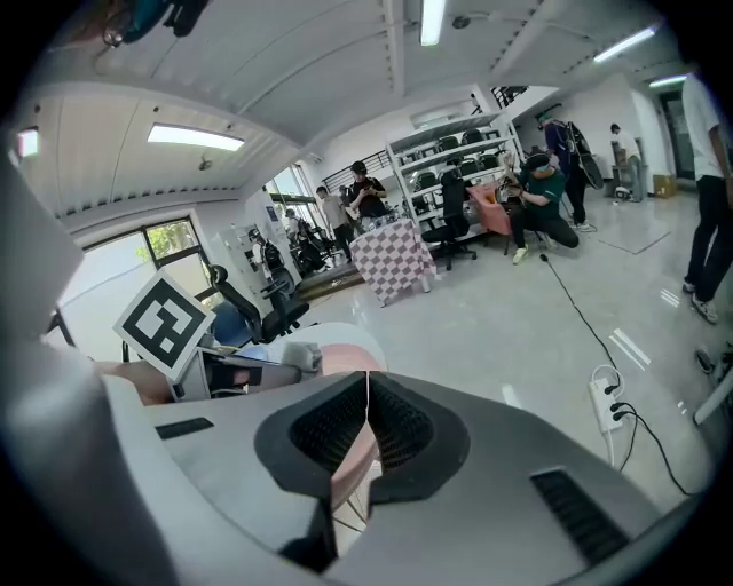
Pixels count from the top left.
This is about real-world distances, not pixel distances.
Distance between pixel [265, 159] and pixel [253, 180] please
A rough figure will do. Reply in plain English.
The straight-line distance between pixel [265, 159] and pixel [253, 180] is 0.6 m.
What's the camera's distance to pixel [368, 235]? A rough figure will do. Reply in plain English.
From the viewpoint of this photo, pixel [368, 235] is 1.6 m away.
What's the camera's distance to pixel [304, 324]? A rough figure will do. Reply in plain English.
Pixel [304, 324] sits 2.3 m from the camera.
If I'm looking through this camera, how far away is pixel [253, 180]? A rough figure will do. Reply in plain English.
Relative to the camera, pixel [253, 180] sits at a depth of 2.9 m.
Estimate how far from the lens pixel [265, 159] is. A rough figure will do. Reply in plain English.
Relative to the camera, pixel [265, 159] sits at a depth of 2.6 m.
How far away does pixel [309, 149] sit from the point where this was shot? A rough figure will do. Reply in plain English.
The depth of pixel [309, 149] is 2.6 m.
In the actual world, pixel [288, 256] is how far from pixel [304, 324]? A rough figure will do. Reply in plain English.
Taking depth into account, pixel [288, 256] and pixel [304, 324] are 2.2 m apart.
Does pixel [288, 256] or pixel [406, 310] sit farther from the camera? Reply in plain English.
From the camera's viewpoint, the farther of pixel [288, 256] and pixel [406, 310] is pixel [288, 256].
